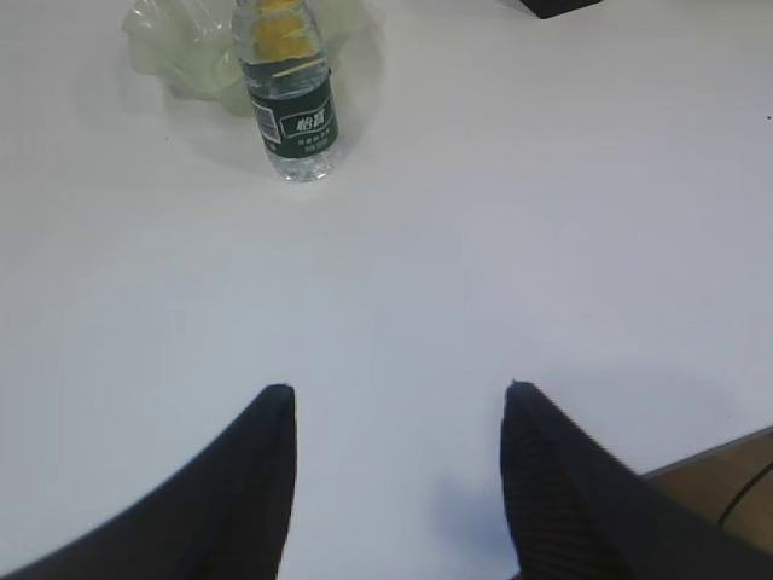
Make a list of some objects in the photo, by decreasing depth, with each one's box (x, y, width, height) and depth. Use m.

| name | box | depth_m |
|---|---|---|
| pale green plastic bag | [122, 0, 245, 116] | 0.574 |
| clear plastic water bottle | [232, 0, 106, 181] | 0.382 |

